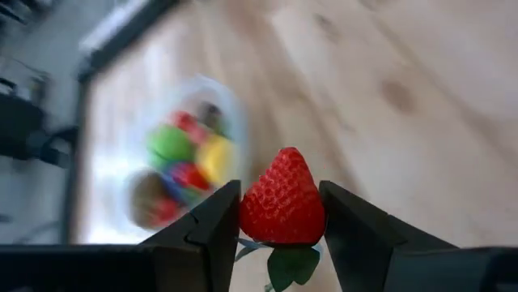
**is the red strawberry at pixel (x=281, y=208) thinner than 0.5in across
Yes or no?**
No

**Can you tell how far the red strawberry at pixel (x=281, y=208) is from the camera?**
3.4in

